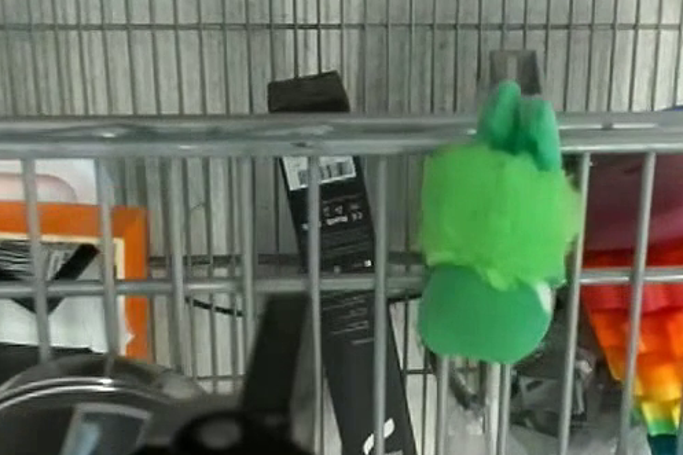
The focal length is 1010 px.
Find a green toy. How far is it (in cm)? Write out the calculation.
Location: (494, 209)
Edge pixels: (491, 362), (509, 78)
Apparent size = sqrt((509 - 491)**2 + (362 - 78)**2) = 285 px
Actual size ~ 9.2 cm
Distance from the camera = focal length * actual size / apparent size = 1010 * 9.2 / 285 = 32.6 cm
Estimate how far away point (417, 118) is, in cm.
31.1
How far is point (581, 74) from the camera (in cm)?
103.7
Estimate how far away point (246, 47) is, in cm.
99.0
